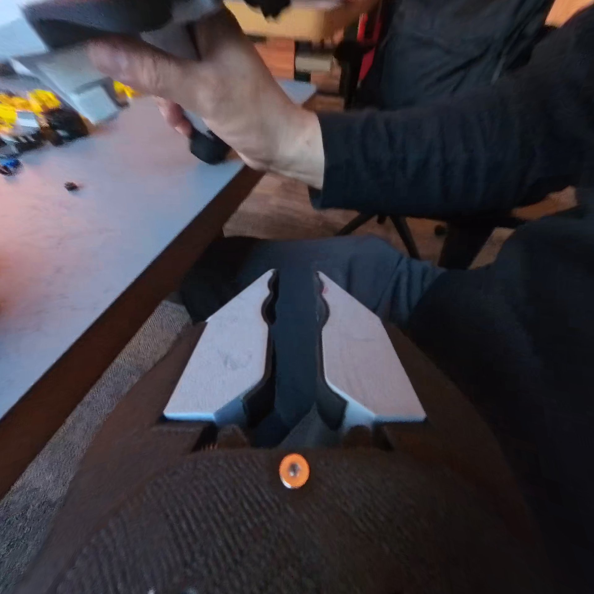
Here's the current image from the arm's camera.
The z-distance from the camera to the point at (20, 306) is 5 inches.
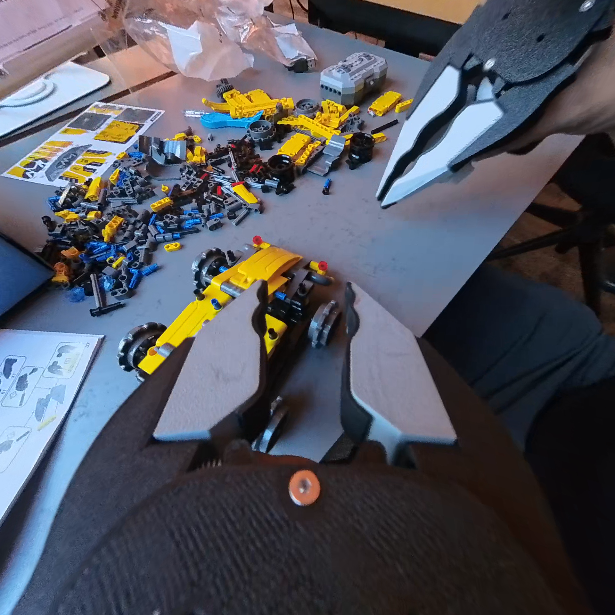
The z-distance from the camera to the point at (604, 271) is 11 inches.
